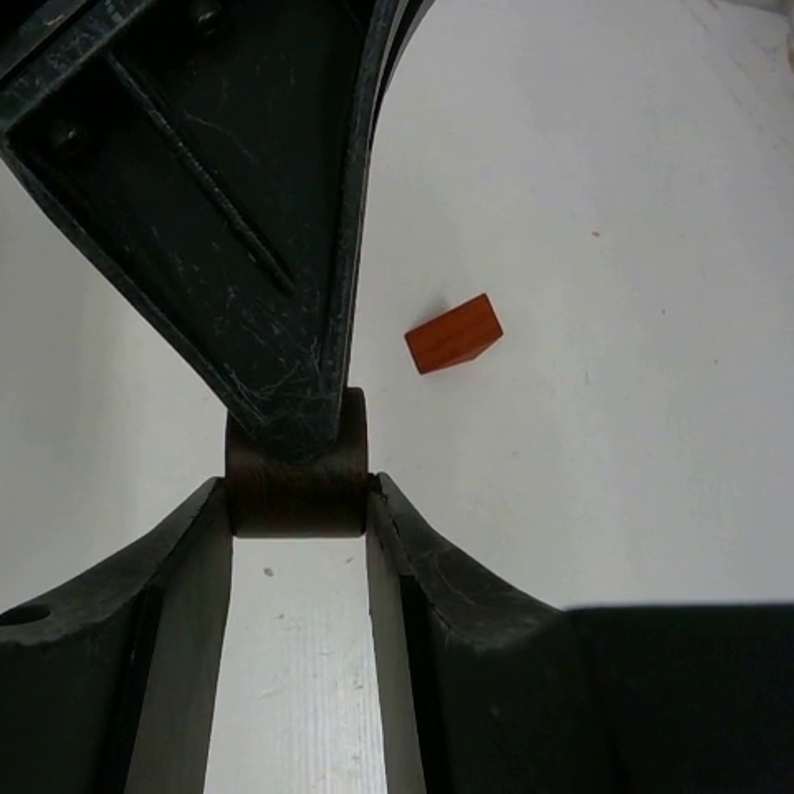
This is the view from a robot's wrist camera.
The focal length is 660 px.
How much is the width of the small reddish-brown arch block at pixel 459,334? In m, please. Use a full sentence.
The real-world width of the small reddish-brown arch block at pixel 459,334 is close to 0.032 m.

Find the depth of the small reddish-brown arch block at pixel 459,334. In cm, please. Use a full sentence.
The small reddish-brown arch block at pixel 459,334 sits 40.4 cm from the camera.

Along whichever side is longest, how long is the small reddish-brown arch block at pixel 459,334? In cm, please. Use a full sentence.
Measured end to end, the small reddish-brown arch block at pixel 459,334 is approximately 5.7 cm.

